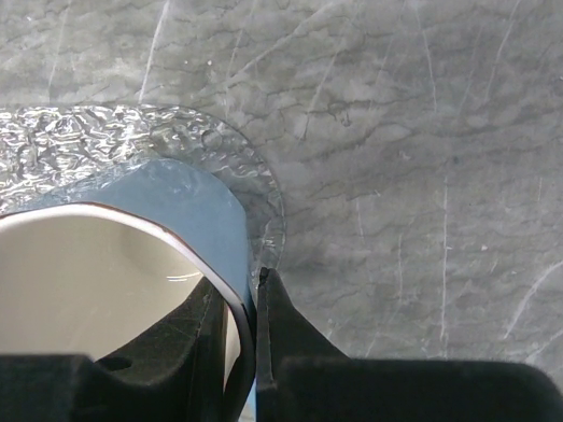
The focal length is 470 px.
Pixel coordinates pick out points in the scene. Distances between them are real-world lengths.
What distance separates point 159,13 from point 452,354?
0.23 m

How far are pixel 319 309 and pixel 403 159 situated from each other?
0.09 m

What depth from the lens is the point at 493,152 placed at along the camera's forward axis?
225 millimetres

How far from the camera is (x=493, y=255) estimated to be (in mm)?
240

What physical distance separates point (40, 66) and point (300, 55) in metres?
0.12

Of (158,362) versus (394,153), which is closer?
(158,362)

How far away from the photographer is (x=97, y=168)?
0.710 feet

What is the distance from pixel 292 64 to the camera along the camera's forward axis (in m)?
0.21

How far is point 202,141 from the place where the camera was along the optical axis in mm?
216

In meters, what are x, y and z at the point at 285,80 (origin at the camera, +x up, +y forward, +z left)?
(0.059, 0.211, -0.002)

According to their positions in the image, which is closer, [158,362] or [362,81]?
[158,362]

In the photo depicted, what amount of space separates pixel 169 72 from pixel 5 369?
0.629 feet

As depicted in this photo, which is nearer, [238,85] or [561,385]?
[238,85]

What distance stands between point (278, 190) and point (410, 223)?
0.222 feet

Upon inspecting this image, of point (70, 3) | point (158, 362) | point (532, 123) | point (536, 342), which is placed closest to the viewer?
point (158, 362)

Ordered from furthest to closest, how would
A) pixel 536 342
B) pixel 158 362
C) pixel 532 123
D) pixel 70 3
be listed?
pixel 536 342 → pixel 532 123 → pixel 70 3 → pixel 158 362

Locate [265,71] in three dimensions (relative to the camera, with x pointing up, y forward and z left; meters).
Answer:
(0.062, 0.209, 0.007)

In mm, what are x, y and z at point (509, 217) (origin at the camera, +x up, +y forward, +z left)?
(-4, 235, -113)

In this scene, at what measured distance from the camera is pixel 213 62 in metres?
0.21

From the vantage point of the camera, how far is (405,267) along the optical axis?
0.24 m

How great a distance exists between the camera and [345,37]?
8.14 inches

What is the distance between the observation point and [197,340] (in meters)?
0.09

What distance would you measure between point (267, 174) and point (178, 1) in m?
0.09
